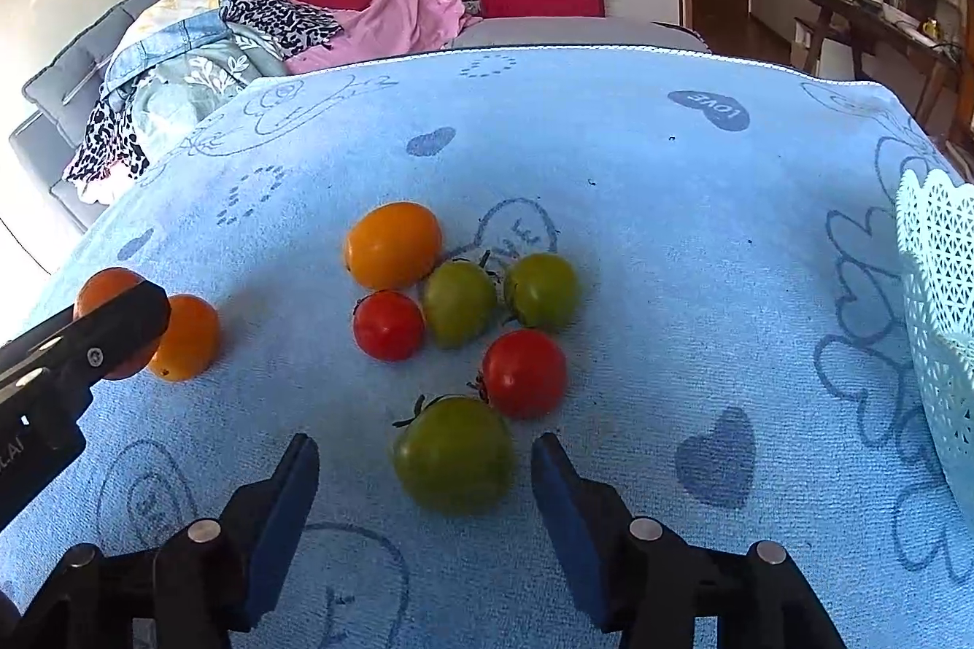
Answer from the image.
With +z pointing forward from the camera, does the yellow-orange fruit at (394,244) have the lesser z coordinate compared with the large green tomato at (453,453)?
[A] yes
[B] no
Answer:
B
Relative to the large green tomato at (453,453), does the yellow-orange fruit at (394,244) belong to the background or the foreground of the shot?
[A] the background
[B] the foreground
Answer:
A
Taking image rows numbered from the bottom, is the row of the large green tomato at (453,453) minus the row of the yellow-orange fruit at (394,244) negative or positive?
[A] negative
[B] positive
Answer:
A
